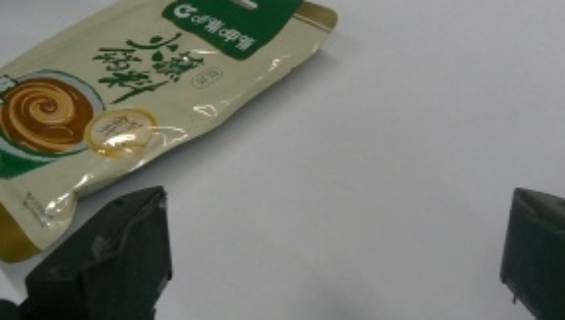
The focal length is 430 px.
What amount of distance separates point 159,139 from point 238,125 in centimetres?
3.9

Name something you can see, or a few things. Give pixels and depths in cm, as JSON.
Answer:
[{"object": "sauce packet", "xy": [107, 99], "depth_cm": 19.9}]

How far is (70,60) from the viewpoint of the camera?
0.732 ft

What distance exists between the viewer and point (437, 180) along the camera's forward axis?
183mm

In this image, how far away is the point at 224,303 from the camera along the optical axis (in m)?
0.154

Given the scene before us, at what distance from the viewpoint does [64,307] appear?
0.208 feet

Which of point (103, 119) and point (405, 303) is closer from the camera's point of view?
point (405, 303)

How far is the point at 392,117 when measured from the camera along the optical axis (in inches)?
8.12

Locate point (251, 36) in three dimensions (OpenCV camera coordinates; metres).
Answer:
(-0.016, -0.064, 0.230)

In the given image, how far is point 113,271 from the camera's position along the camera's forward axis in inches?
2.76

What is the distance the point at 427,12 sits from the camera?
0.256 m

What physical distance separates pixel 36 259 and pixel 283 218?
96 millimetres

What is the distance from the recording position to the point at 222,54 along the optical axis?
0.227m

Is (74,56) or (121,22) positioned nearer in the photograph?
(74,56)

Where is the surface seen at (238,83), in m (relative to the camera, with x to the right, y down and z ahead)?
(-0.021, -0.036, 0.211)

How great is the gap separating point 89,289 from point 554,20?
280 millimetres

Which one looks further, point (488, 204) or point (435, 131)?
point (435, 131)

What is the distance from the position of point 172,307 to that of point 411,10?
0.210m
